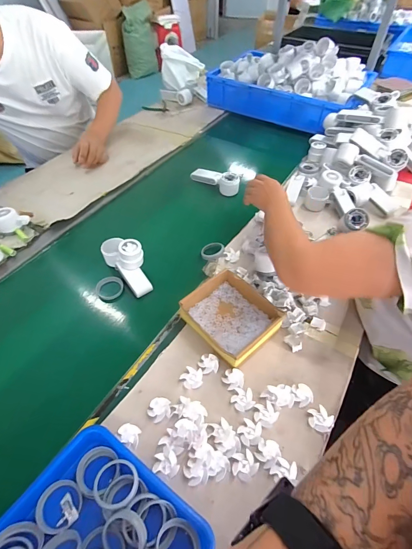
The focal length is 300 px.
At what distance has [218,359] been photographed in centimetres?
57.7

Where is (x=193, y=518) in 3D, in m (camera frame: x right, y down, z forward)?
(-0.016, 0.334, 0.416)

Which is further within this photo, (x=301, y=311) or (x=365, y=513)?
(x=301, y=311)

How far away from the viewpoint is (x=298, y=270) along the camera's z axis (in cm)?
52.6

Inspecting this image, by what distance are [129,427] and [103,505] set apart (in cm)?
10.8

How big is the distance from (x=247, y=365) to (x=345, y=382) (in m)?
0.184

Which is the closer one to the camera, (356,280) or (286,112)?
(356,280)

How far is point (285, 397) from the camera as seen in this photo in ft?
1.733

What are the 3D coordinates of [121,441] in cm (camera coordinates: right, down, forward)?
(-13.2, 26.3, 47.9)

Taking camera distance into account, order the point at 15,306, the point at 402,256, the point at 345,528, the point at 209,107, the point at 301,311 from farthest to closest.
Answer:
the point at 209,107
the point at 15,306
the point at 301,311
the point at 402,256
the point at 345,528

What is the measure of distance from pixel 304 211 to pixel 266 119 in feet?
2.176

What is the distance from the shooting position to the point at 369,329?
0.622 meters

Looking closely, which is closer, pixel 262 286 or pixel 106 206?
pixel 262 286

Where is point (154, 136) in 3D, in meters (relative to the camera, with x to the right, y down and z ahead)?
(-0.204, -0.542, 1.198)

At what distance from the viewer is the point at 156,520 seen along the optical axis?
41.8 centimetres

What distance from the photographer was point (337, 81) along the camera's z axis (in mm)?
1281

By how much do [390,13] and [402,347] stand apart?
5.214ft

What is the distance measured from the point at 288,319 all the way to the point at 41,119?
4.042 feet

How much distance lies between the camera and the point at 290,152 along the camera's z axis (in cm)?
128.9

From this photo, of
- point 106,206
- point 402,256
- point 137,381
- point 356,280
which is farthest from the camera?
point 106,206

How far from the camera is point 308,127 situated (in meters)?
1.272

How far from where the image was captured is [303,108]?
1.244 metres

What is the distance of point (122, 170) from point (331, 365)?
2.879 feet
